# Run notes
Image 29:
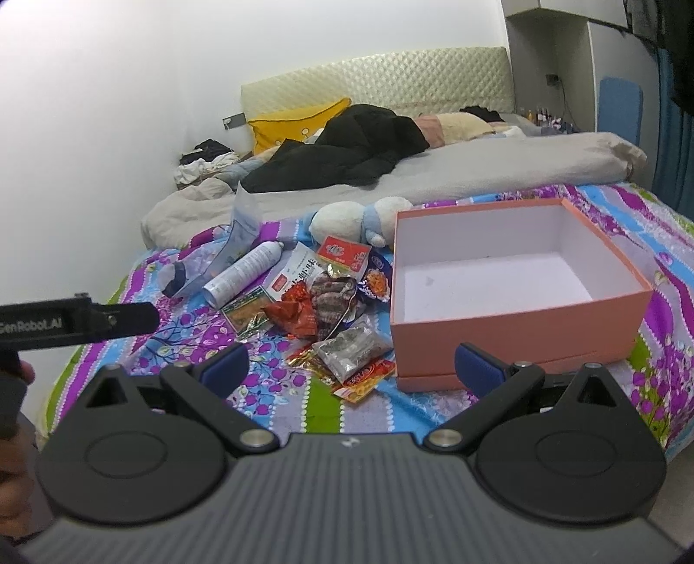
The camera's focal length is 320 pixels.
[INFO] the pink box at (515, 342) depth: 12.5 in
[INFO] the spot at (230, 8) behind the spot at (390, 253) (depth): 35.5 in
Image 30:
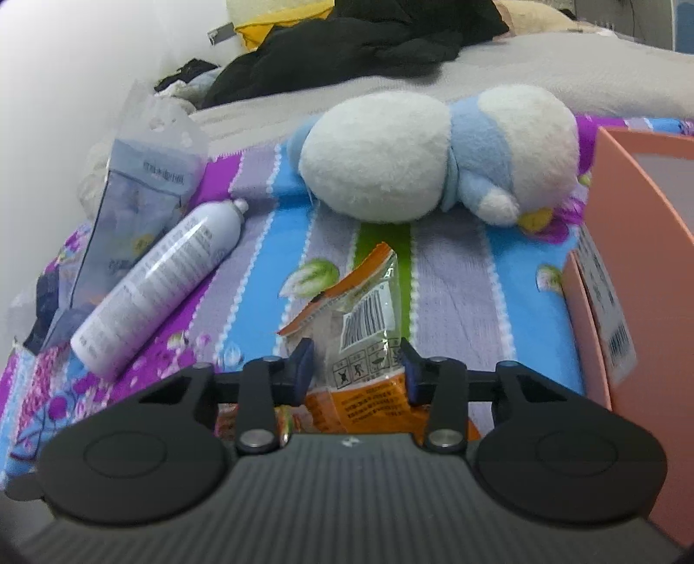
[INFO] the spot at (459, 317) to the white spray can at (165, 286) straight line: 9.6 in
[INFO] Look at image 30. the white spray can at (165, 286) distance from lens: 10.0 in
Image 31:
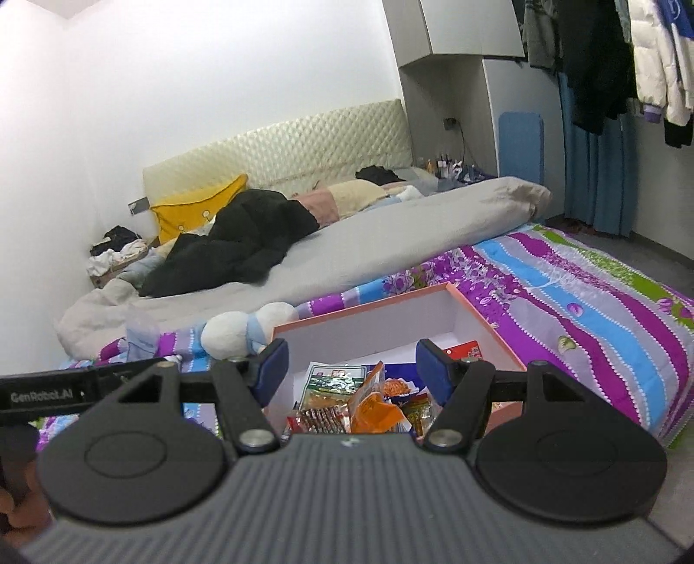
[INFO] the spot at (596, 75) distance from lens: 34.2 in
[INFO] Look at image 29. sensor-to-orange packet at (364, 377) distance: 16.4 in
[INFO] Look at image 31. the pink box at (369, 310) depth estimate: 22.7 in
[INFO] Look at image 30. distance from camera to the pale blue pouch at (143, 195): 9.8 in
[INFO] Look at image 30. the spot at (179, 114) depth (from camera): 11.9 in
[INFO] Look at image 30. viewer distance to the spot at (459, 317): 7.8 in
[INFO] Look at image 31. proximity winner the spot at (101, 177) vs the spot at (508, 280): the spot at (508, 280)
